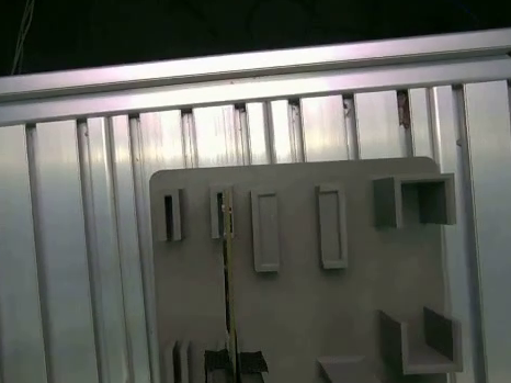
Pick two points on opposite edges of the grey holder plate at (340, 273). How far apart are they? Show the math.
True size ≈ 20.6 cm
Edges: (157, 303), (443, 293)
Size in the image = √((443 − 157)² + (303 − 293)²) = 286 px
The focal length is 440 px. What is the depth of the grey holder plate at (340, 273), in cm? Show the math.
Distance from the camera = focal length × true size / size in the image = 440 × 20.6 / 286 = 31.7 cm
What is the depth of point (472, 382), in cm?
31.5
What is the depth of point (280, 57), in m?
0.32
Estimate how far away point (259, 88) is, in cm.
32.0
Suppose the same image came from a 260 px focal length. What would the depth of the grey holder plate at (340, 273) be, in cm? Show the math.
Distance from the camera = focal length × true size / size in the image = 260 × 20.6 / 286 = 18.7 cm
